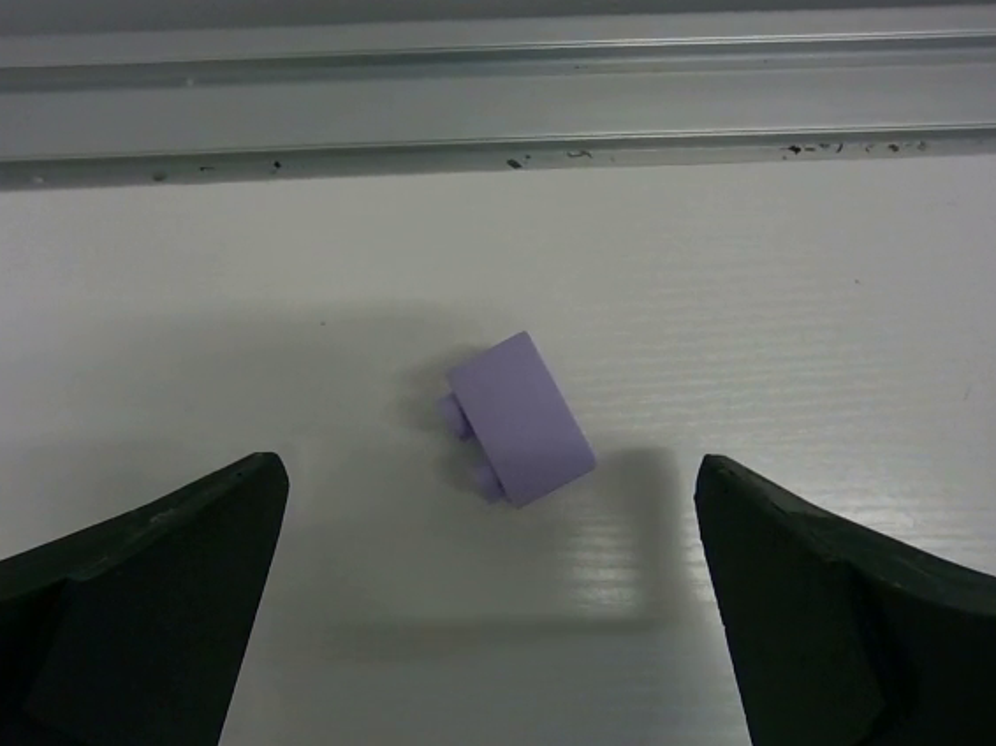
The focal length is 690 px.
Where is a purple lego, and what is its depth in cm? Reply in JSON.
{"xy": [505, 402], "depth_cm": 13.7}
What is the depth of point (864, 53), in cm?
20.1
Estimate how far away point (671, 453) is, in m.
0.166
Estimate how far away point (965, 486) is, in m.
0.165
